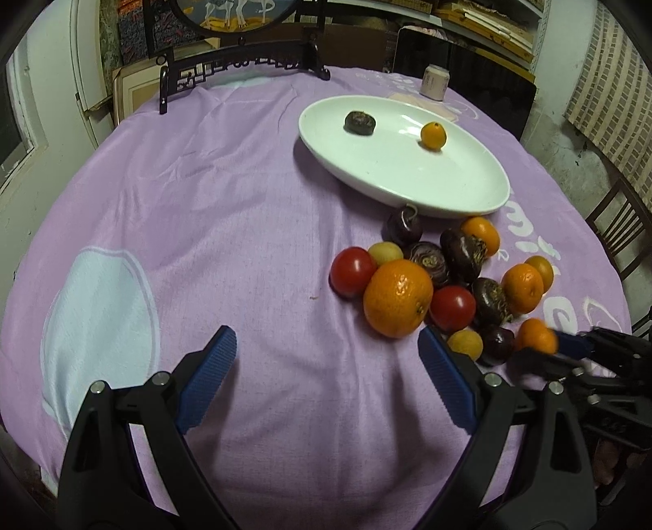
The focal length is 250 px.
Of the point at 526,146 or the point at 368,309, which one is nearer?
the point at 368,309

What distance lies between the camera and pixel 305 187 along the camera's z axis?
0.22 m

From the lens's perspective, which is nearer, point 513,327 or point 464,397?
point 464,397

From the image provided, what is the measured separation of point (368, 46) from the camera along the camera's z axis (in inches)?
34.47

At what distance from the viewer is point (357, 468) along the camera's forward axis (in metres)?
0.09

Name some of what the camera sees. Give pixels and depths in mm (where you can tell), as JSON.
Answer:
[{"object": "dark carved wooden stand", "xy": [243, 61], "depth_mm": 410}, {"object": "small pale jar", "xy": [435, 82], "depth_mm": 451}, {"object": "chair", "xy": [620, 228]}, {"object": "white oval plate", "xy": [448, 179], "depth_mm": 252}, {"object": "big orange", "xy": [397, 298], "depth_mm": 123}]

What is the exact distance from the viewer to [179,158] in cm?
23.6

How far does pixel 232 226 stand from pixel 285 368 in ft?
0.37

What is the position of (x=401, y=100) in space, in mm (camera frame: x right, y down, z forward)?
(153, -324, 423)

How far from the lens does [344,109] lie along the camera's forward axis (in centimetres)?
30.0

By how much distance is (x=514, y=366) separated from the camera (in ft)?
0.43

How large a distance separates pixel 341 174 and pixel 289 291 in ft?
0.33

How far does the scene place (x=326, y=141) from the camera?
0.840 feet

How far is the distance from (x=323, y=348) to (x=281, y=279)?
5.3 centimetres

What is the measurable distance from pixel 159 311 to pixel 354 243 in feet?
0.48

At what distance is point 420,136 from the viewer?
0.28 m

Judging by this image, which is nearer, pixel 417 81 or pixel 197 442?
pixel 197 442

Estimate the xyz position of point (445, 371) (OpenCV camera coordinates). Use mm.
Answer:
(45, 43, 80)
